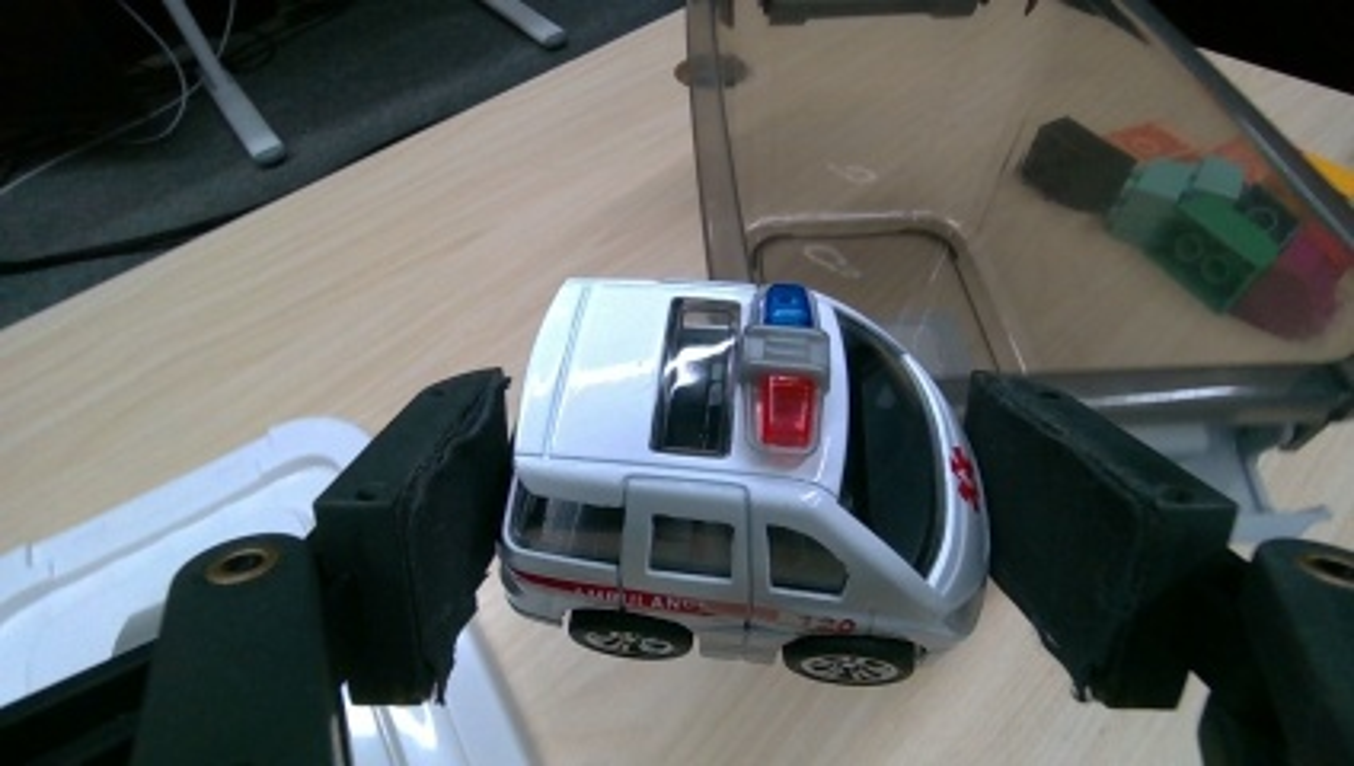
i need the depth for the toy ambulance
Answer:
3.0in.
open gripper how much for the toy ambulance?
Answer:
2.2in.
